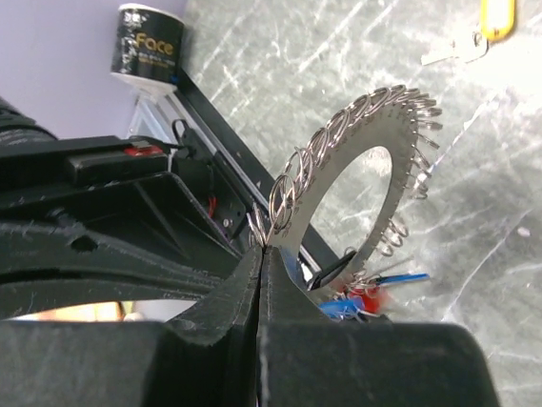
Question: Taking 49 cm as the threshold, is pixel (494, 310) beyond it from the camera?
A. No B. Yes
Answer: A.

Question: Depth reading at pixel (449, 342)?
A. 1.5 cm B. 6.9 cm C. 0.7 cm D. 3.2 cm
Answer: D.

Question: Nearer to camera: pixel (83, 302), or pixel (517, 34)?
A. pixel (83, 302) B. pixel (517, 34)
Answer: A.

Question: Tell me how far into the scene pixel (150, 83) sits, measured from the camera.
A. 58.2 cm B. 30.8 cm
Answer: A.

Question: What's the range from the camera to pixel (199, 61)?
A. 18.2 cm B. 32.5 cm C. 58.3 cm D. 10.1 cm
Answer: C.

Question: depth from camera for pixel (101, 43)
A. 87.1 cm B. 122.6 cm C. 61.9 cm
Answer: C.

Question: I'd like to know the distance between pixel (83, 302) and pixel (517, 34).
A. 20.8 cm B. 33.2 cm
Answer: B.

